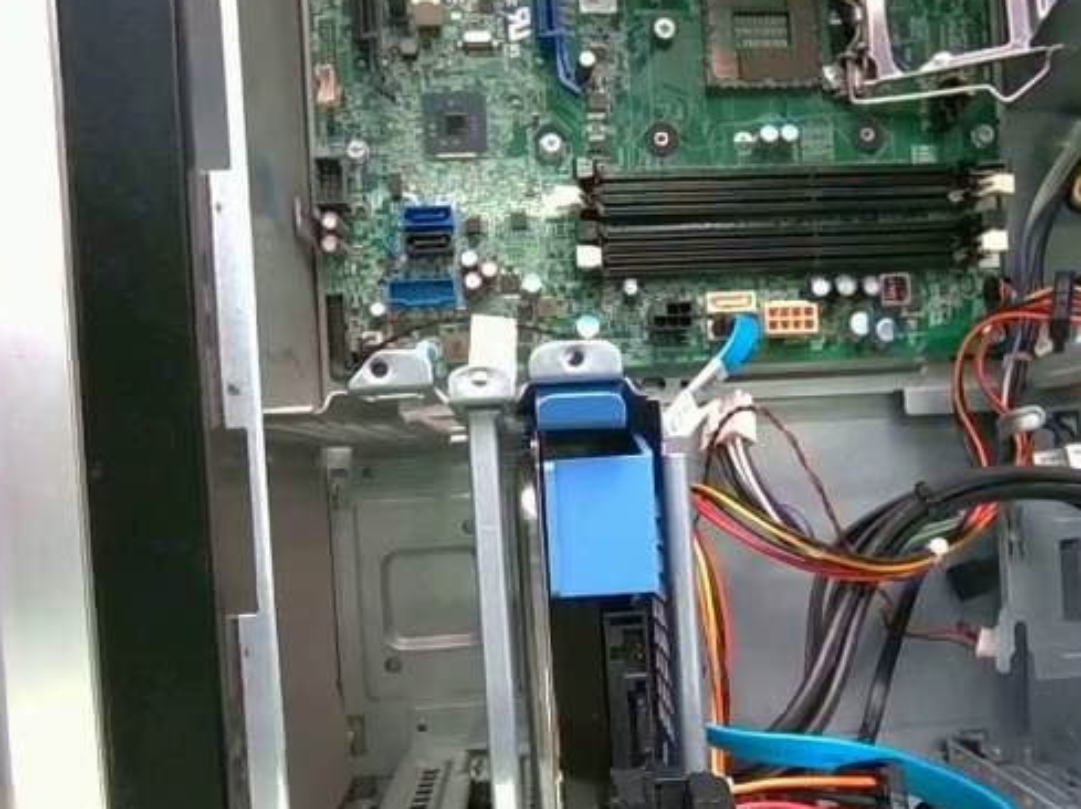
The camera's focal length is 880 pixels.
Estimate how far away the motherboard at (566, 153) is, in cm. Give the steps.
Real size ≈ 24.4 cm
Edges: (314, 157), (995, 148)
Size in the image = √((995 - 314)² + (157 - 148)²) = 681 px
Distance = focal length · real size / size in the image = 880 · 24.4 / 681 = 31.5 cm
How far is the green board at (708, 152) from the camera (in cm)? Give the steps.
Real size ≈ 24.3 cm
Edges: (320, 155), (994, 151)
Size in the image = √((994 - 320)² + (155 - 151)²) = 674 px
Distance = focal length · real size / size in the image = 880 · 24.3 / 674 = 31.7 cm
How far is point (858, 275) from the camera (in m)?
0.315
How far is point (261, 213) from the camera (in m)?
0.244
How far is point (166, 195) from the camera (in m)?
0.144
